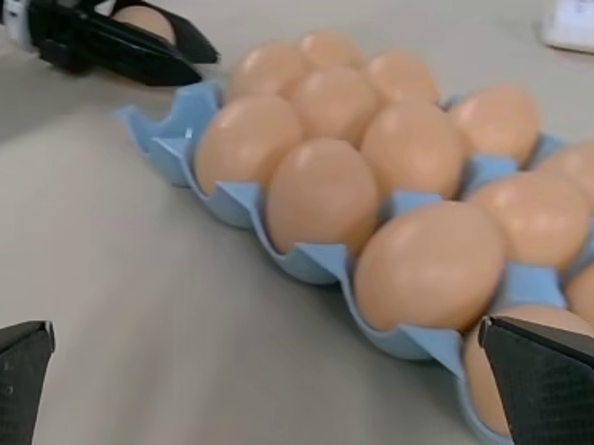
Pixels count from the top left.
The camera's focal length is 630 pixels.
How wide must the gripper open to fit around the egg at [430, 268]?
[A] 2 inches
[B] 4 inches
[A] 2 inches
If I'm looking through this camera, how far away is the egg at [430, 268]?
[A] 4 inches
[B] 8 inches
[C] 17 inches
[B] 8 inches
